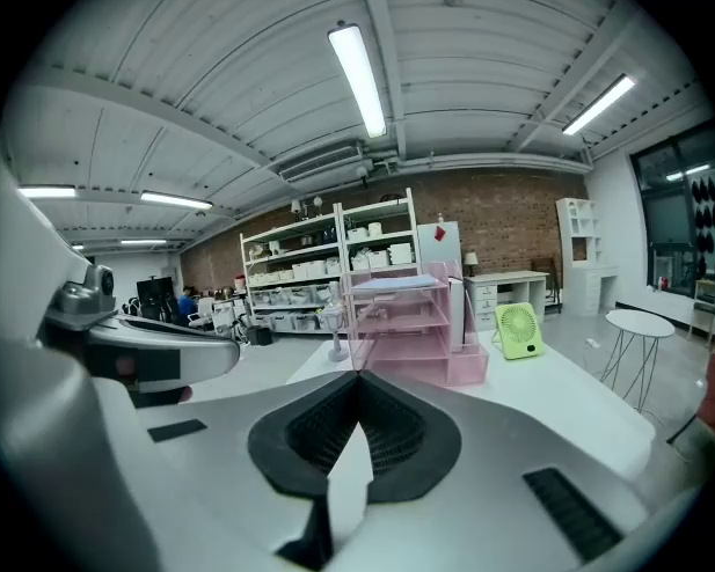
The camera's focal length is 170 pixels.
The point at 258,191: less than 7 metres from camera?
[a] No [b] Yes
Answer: b
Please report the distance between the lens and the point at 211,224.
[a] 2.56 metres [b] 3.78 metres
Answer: b
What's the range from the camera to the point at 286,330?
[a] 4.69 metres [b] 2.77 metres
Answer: b
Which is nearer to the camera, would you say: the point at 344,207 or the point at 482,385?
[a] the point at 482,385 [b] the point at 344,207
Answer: a
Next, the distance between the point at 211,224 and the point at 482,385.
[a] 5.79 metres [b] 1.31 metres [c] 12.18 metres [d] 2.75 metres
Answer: a
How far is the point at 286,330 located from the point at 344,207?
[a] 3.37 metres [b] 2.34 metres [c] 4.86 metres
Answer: b
